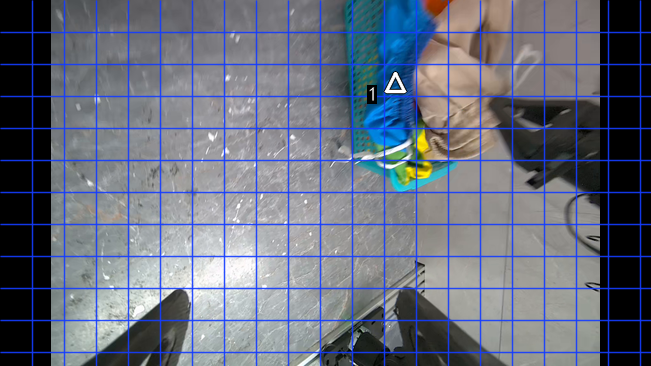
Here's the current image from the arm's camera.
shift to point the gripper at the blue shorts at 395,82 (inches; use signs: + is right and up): [5.3, 2.8]
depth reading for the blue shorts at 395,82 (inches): 10.8
